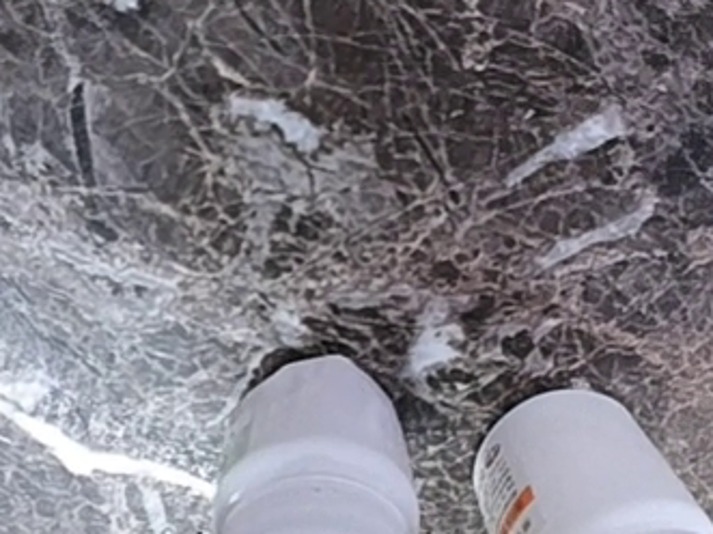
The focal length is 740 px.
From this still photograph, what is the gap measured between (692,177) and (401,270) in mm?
55

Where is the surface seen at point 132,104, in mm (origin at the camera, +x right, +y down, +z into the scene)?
(-36, -26, 112)

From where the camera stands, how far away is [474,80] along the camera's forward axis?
11.4cm

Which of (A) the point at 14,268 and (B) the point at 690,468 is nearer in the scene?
(A) the point at 14,268

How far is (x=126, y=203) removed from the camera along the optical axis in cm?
11.7

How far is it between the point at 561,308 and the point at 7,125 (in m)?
0.100

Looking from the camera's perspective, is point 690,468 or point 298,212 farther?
point 690,468

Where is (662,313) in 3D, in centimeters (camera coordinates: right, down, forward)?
(5.7, 0.9, 13.0)

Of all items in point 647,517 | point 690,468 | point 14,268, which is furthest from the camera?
point 690,468

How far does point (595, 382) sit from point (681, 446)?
0.028 m

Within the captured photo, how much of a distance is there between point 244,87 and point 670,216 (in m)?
0.077

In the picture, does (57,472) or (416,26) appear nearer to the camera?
(416,26)

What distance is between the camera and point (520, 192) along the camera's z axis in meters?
0.120

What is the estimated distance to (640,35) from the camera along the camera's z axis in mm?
113

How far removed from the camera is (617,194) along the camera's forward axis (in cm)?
12.2

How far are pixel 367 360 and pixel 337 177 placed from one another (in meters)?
0.033

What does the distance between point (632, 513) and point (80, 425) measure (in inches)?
3.77

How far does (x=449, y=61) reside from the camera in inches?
4.44

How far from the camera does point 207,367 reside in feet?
0.416

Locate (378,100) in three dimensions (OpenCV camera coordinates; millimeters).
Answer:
(3, -26, 114)

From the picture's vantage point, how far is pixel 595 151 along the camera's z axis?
119 mm

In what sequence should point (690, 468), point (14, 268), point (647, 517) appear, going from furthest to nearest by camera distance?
1. point (690, 468)
2. point (14, 268)
3. point (647, 517)

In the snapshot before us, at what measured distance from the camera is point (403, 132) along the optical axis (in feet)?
0.380
